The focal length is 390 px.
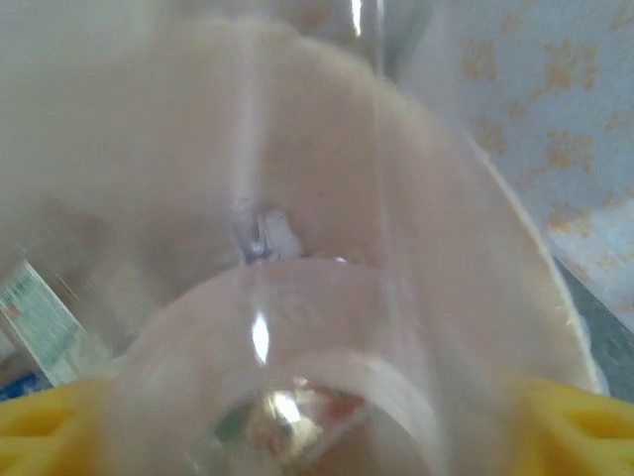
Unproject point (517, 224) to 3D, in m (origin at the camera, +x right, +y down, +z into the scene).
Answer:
(0.271, -0.019, 0.512)

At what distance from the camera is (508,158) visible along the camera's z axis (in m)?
0.481

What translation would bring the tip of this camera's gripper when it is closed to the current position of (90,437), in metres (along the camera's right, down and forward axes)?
(-0.036, -0.004, -0.034)

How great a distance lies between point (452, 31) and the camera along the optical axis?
0.432m

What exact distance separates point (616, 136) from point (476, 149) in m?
0.151

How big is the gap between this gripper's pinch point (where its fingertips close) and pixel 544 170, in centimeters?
47.1

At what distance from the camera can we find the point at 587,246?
479 millimetres

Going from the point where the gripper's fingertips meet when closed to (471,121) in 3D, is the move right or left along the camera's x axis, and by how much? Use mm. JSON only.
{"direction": "right", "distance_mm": 199}

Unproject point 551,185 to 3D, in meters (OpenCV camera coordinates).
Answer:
(0.287, -0.064, 0.464)

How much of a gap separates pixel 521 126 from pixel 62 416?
0.497 m

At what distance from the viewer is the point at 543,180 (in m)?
0.466

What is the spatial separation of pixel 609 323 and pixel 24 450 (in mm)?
604

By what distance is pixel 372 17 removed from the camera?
38.2 cm

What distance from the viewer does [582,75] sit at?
0.369 metres

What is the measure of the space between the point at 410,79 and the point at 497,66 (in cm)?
11.6

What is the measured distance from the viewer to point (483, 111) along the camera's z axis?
0.466 metres

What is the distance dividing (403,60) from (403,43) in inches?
1.13

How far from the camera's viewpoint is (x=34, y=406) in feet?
0.231

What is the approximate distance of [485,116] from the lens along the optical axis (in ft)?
1.536

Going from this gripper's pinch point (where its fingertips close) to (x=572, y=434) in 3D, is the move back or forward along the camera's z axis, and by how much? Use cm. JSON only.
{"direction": "back", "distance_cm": 3.5}

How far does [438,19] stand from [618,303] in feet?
1.363

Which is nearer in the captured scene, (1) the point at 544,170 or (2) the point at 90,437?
(2) the point at 90,437

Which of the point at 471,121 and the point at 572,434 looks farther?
the point at 471,121

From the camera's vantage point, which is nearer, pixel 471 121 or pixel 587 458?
pixel 587 458

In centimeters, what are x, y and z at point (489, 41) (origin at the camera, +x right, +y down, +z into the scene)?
(18.8, -21.0, 40.9)
